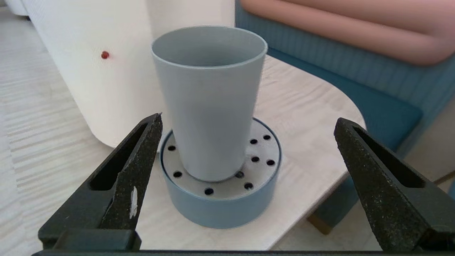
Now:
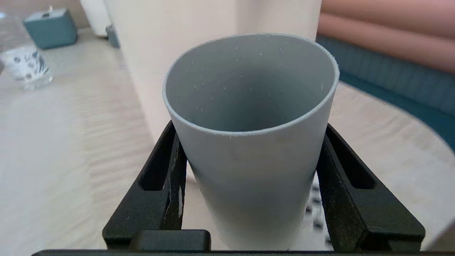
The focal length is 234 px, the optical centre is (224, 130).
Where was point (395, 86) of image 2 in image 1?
[329, 65]
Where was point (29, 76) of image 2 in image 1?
out of view
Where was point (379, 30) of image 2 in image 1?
[313, 13]
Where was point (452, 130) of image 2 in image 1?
[373, 101]
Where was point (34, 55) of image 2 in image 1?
out of view
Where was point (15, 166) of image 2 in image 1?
out of view
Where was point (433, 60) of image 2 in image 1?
[357, 41]
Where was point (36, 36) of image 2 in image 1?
out of view
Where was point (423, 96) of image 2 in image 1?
[352, 73]
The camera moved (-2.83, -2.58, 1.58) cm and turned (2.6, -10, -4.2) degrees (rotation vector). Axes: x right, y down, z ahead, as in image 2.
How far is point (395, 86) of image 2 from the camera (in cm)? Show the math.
Same point in image 1: (329, 65)
Lens distortion: small
Without the rotation = (329, 65) rotated by (-2.6, 10, 4.2) degrees = (386, 80)
Shift in x = 386 − 395 = -9 px, too small to triangulate
Estimated depth ≈ 94.8 cm
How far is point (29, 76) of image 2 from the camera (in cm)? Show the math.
Same point in image 1: out of view, so can't triangulate
Estimated depth ≈ 52.7 cm
